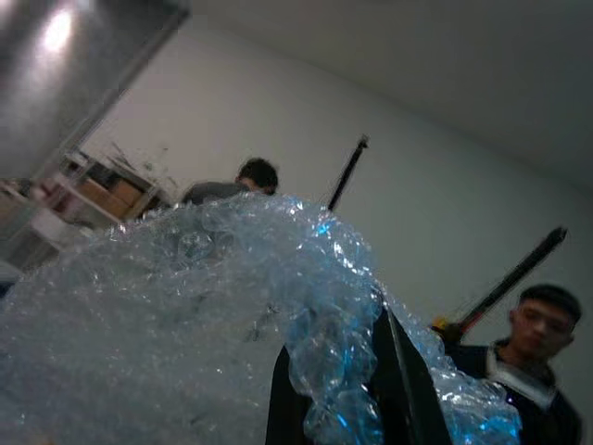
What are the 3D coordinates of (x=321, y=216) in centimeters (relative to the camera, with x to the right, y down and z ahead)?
(0.6, -0.2, 12.3)

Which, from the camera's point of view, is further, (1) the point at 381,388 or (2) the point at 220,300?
(2) the point at 220,300

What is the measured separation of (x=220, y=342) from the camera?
12.6 centimetres

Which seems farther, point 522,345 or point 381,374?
point 522,345

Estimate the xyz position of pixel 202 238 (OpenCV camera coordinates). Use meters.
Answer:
(-0.038, 0.006, 0.145)

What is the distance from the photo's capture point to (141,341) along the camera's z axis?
141 millimetres

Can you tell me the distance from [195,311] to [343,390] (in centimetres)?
7.9

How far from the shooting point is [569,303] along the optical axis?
1055 millimetres

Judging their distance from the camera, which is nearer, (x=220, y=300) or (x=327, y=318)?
(x=327, y=318)

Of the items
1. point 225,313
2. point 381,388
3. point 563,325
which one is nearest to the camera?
point 381,388

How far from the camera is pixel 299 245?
103mm

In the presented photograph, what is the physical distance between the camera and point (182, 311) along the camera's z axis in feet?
0.455

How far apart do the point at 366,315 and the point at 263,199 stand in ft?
0.239

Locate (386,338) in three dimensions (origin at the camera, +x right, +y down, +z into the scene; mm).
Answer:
(17, 24, 79)

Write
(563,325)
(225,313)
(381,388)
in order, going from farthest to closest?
(563,325) > (225,313) > (381,388)

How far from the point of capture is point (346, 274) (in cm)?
9.2

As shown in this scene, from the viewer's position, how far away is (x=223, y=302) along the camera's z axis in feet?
0.425

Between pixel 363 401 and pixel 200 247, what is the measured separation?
0.304 feet

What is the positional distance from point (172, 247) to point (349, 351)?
101 mm

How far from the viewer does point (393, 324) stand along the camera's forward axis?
0.083 metres

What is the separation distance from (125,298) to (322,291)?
0.103 metres

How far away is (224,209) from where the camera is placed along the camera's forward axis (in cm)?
14.9
